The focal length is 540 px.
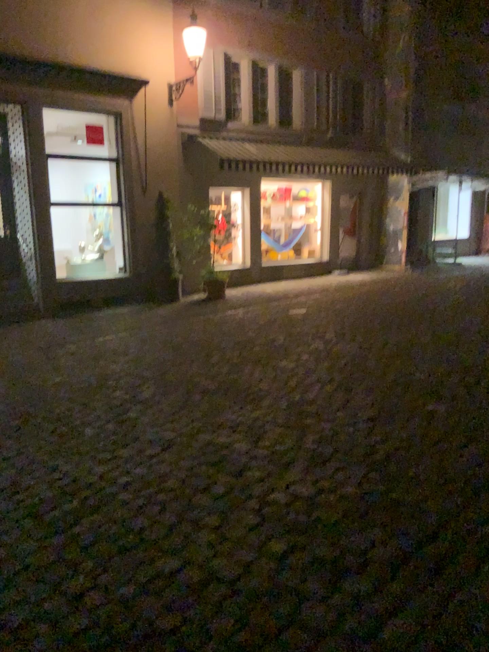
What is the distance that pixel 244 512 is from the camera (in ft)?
9.49

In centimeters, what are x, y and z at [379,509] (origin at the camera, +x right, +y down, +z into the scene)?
(71, 99, 281)

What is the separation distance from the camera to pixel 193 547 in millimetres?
2596

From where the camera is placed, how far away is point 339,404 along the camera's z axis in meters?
4.48

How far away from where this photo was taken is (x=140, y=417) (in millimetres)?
4480

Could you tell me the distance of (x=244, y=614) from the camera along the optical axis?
6.97 ft

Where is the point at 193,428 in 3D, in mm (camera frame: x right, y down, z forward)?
(-386, 843, 4176)

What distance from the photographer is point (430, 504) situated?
9.12 ft

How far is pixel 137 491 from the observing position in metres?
3.21

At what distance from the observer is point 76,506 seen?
3.08 meters

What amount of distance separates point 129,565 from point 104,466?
1197 mm

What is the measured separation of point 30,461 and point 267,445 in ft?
5.45

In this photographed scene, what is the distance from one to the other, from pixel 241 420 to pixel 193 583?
6.56ft

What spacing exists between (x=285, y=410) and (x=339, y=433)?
682 millimetres

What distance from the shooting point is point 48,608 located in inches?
87.2

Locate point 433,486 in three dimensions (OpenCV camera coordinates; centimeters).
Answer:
(105, 93, 299)
